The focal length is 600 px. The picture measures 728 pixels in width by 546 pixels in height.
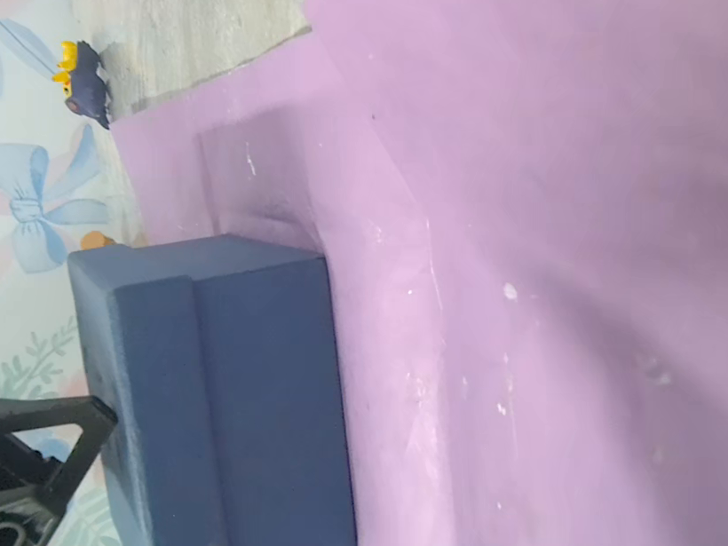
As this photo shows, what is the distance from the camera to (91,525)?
835mm

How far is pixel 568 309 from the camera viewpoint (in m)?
0.126

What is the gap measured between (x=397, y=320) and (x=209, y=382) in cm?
7.2

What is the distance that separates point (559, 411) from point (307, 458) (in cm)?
12.8

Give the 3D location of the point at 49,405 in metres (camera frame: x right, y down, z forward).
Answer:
(-0.129, 0.051, 0.276)

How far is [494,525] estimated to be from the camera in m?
0.161

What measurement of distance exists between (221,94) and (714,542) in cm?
27.8

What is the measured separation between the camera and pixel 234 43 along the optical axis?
0.947ft

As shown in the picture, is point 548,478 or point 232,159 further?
point 232,159

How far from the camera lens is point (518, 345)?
140mm

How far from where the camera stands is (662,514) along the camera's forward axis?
0.116 m

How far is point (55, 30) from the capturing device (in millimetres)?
765

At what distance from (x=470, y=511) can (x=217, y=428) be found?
97mm

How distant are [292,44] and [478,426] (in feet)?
0.492

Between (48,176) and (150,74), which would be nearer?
(150,74)

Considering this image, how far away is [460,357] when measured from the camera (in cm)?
16.1

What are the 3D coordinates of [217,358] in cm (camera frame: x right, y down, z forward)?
(-4.9, 2.7, 21.9)

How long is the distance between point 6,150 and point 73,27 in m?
0.159

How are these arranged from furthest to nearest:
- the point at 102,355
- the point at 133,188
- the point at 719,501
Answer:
the point at 133,188, the point at 102,355, the point at 719,501

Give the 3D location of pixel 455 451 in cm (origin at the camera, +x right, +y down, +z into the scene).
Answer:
(2.7, 4.8, 17.2)

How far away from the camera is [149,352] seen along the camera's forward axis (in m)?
0.210

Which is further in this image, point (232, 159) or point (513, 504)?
point (232, 159)

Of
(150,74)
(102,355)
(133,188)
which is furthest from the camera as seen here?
(133,188)
